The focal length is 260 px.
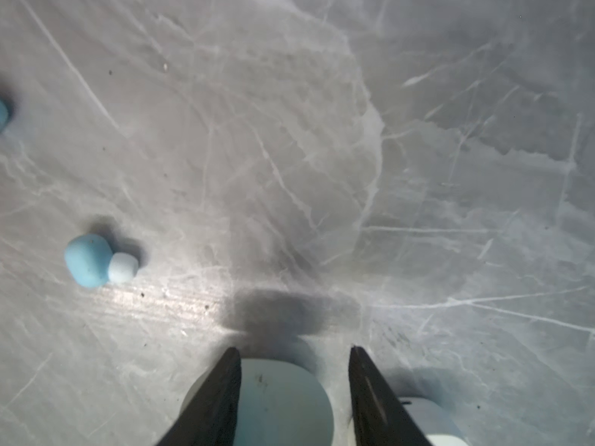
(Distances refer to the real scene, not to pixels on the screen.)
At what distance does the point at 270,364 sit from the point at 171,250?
0.071 metres

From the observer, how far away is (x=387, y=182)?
120 mm

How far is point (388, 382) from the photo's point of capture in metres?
0.145

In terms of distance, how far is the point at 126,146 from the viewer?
107mm

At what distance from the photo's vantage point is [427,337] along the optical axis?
0.141 meters

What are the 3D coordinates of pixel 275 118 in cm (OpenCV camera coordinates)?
(-1.0, -4.2, 10.9)

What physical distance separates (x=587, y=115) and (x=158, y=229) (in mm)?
206

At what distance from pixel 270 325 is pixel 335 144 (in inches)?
3.52

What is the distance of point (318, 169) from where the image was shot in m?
0.116

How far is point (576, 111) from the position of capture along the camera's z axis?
0.119 metres

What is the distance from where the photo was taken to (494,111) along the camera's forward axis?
11.6cm

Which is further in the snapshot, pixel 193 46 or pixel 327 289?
pixel 327 289

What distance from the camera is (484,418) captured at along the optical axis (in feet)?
0.515

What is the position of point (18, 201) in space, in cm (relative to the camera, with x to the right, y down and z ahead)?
(-12.1, -0.9, 10.9)

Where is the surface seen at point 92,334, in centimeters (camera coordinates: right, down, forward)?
(-10.0, 5.1, 12.5)

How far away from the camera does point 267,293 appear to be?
128 millimetres

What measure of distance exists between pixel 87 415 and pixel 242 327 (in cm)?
9.4

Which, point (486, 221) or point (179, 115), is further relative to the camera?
point (486, 221)

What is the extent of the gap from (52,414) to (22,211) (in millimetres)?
101

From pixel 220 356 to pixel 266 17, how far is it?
148 mm
